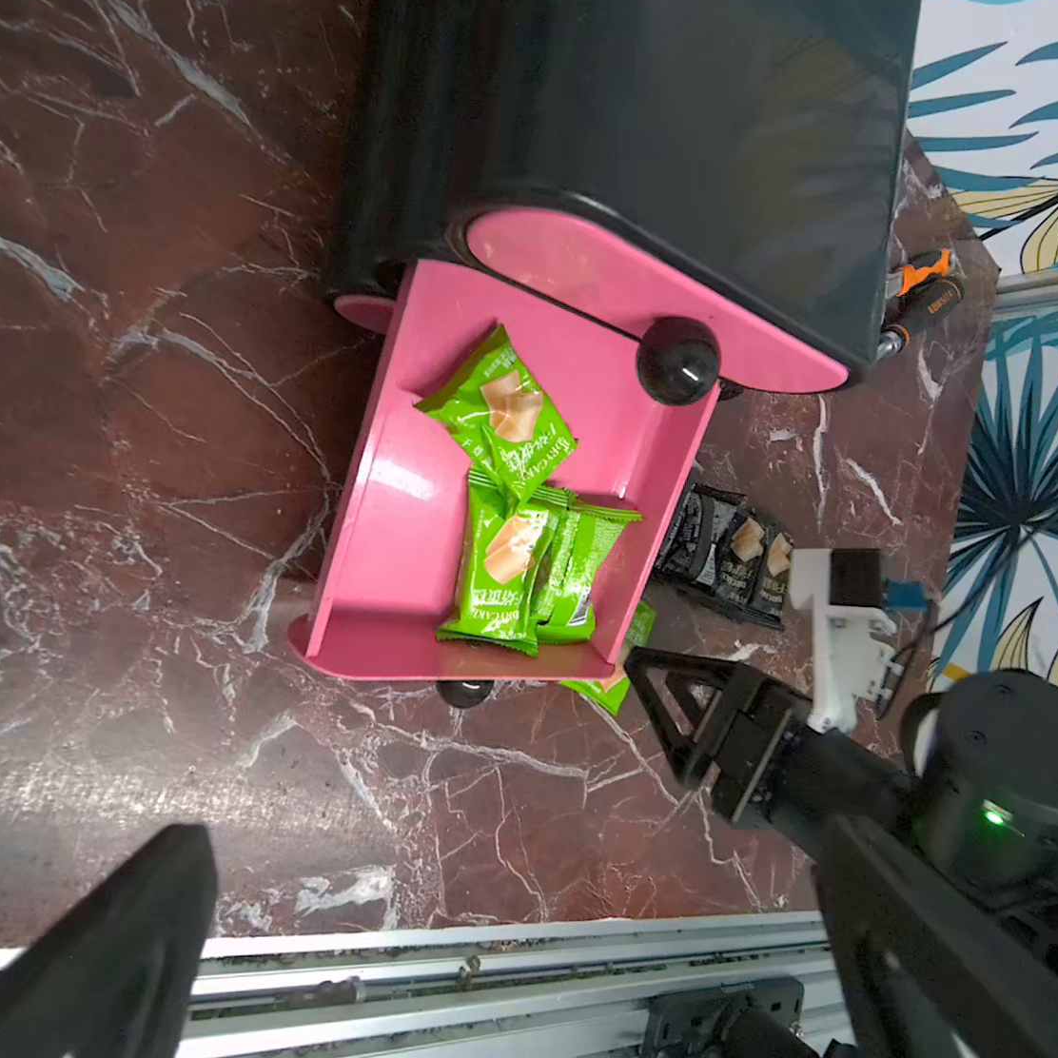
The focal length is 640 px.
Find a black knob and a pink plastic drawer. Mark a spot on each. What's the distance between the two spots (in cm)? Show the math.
Black knob: pixel (677, 350), depth ≈ 22.8 cm
Pink plastic drawer: pixel (392, 556), depth ≈ 30.1 cm
Difference across the image ≈ 13.8 cm
Depth difference = 30.1 − 22.8 = 7.3 cm
Total distance = √(difference across the image² + depth difference²) = √(13.8² + 7.3²) = 15.6 cm
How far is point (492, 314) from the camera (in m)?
0.282
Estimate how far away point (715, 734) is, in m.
0.324
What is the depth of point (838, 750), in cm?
31.0
